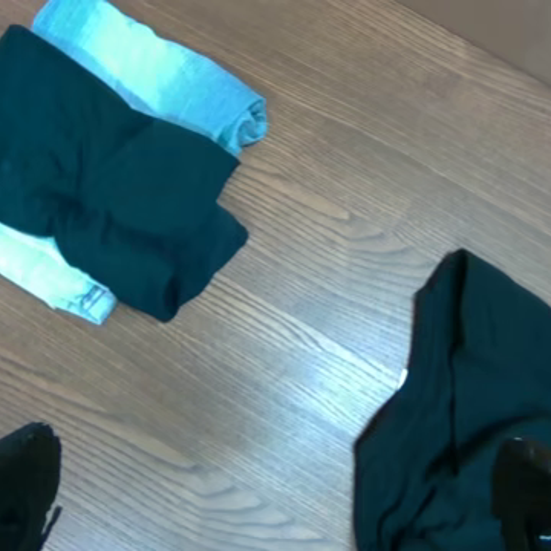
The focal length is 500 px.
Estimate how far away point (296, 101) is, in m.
0.532
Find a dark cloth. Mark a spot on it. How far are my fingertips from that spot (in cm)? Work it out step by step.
Where the fingertips would meet: pixel (275, 452), depth: about 9.5 cm
Dark cloth: pixel (83, 170), depth: about 44.3 cm
Ahead = object depth - fingertip depth = 44.3 - 9.5 = 34.8 cm
Right of the fingertips: about -17.5 cm
Down from the fingertips: about -12.9 cm
Total distance = sqrt(ahead^2 + right^2 + down^2) = sqrt(34.8^2 + (-17.5)^2 + (-12.9)^2) = 41.0 cm
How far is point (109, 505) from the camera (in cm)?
44.1
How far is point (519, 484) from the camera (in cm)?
8.6
